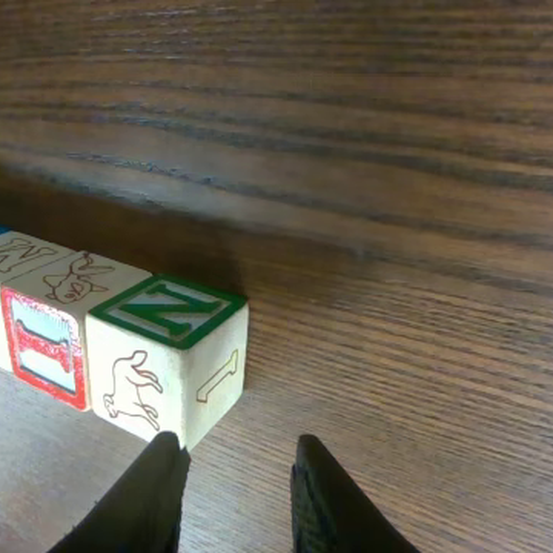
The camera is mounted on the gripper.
Is the dog drawing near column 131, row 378's pixel x-coordinate less than half the image width?
Answer: yes
Would swinging the camera right bring the dog drawing closer to the middle of the image?
Answer: no
